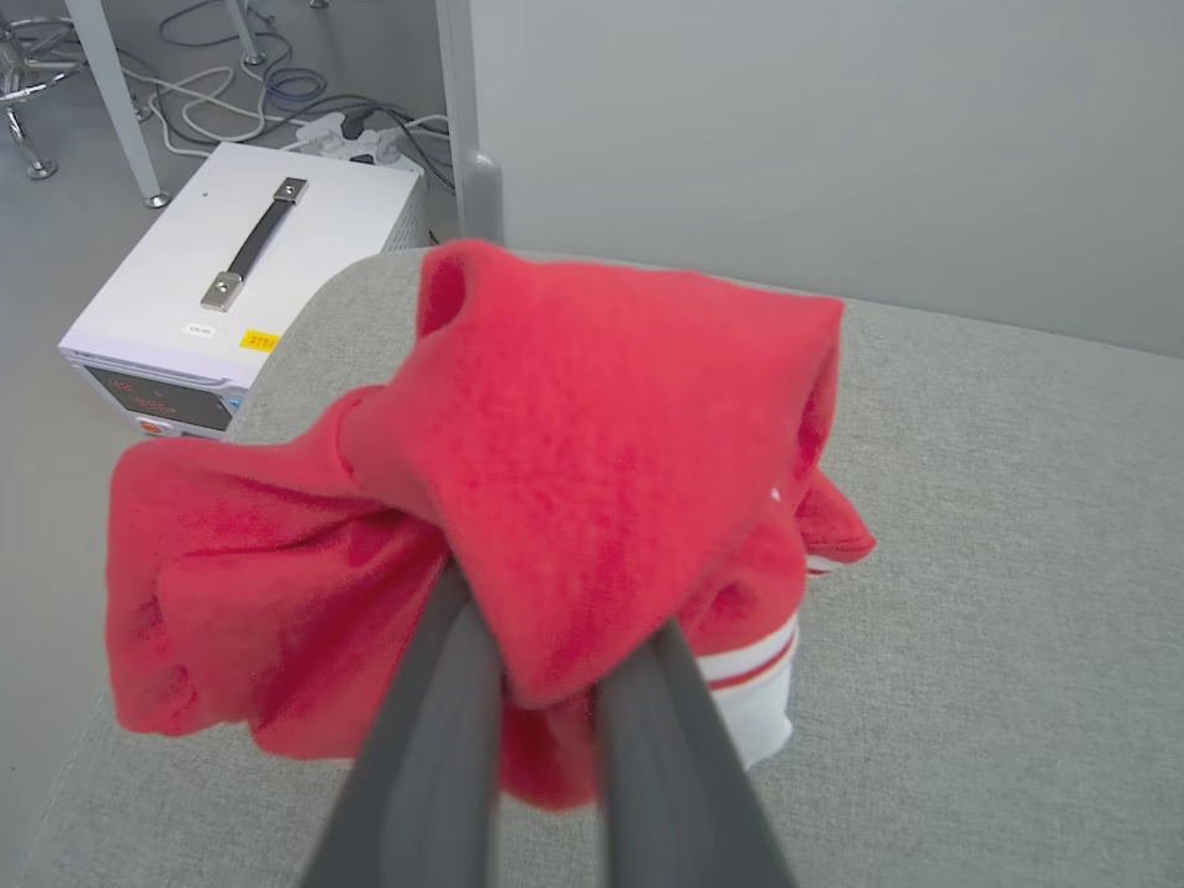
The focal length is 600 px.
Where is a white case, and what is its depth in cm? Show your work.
Pixel: (253, 283)
Edge pixels: (105, 401), (358, 161)
Apparent size = sqrt((358 - 105)^2 + (401 - 161)^2) = 349 px
True size: about 39.5 cm
Depth = focal length * true size / apparent size = 600 * 39.5 / 349 = 67.9 cm
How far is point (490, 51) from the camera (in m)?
0.51
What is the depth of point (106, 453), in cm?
73.0
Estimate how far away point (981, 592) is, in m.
0.25
